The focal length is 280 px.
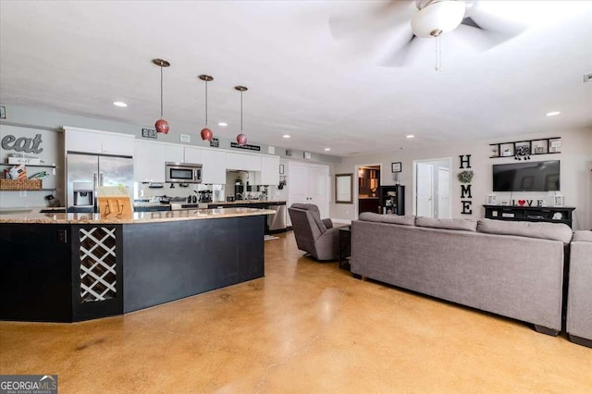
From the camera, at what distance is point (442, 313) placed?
2709mm

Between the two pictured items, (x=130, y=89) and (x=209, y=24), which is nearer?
(x=209, y=24)

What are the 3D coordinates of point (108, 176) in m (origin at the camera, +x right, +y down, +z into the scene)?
(-3.17, -0.35, 4.75)

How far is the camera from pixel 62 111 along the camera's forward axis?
171 inches

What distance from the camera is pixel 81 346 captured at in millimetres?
2143

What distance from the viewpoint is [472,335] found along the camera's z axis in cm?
231

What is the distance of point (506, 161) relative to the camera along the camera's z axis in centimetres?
631

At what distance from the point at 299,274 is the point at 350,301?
1102 millimetres

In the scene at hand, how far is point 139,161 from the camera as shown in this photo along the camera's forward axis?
532 centimetres

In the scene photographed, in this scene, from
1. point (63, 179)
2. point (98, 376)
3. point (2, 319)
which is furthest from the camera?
point (63, 179)

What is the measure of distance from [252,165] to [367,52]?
4.88m

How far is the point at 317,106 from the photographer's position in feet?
13.3

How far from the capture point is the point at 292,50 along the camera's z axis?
2.46 meters

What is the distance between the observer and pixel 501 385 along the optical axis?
1.72 metres

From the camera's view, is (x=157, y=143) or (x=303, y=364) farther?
(x=157, y=143)

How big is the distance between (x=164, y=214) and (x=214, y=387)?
1992 millimetres

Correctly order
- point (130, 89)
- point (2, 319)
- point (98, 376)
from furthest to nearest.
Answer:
1. point (130, 89)
2. point (2, 319)
3. point (98, 376)

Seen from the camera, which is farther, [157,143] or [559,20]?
[157,143]

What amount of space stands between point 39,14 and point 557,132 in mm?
7997

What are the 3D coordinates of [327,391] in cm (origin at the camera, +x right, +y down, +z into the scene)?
(19, 115, 166)

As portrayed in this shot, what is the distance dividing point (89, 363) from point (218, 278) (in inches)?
60.6

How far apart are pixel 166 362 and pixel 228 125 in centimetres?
411

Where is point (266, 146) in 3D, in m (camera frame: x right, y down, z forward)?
(-0.76, -1.31, 7.34)
